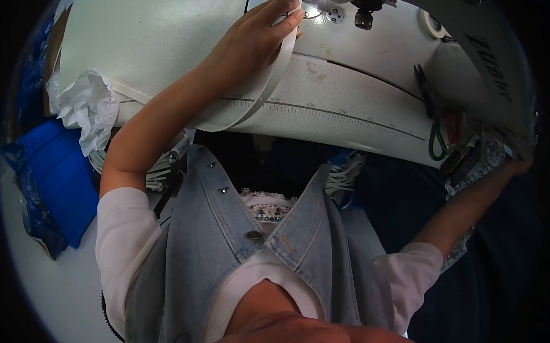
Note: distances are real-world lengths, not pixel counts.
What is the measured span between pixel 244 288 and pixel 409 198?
0.84 meters

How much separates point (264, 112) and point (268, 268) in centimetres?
20.9

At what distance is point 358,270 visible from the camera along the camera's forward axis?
195mm

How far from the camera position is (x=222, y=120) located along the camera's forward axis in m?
0.24

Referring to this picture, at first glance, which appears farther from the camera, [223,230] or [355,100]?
[355,100]

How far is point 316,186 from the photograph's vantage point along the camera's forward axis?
0.29m

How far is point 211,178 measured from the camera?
0.962ft

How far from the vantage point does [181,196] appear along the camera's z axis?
0.27 meters

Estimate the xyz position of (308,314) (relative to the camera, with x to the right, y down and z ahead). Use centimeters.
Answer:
(3.8, 15.9, 15.2)

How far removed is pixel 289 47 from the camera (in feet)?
0.55

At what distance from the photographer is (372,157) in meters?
0.89

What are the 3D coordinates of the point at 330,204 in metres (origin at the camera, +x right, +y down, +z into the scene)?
(0.098, 0.059, 0.308)

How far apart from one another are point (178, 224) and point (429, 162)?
48.3 centimetres

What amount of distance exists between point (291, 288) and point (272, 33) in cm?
28.0

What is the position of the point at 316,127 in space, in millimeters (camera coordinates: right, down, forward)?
(60, -64, 253)

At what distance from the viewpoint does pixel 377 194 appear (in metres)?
0.88

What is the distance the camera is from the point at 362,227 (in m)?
1.06

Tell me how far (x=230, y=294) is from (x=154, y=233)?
11.9cm

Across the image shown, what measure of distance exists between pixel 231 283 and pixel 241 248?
0.147ft
